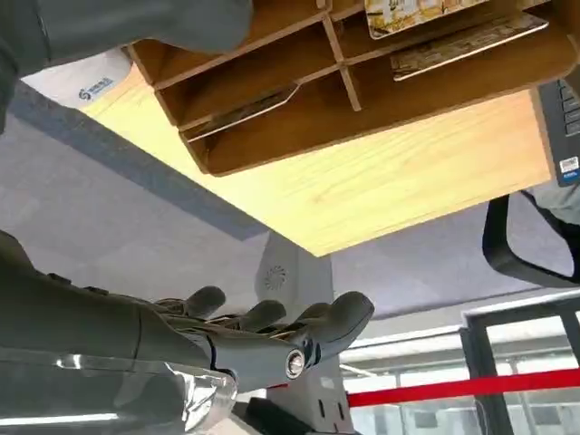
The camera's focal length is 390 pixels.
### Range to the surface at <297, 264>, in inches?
Somewhere near 50.7 in.

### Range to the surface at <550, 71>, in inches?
Somewhere near 7.1 in.

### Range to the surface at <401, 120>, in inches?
Somewhere near 7.8 in.

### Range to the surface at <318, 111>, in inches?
Somewhere near 8.7 in.

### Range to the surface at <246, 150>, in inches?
Somewhere near 9.1 in.

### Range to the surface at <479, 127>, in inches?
Somewhere near 15.2 in.

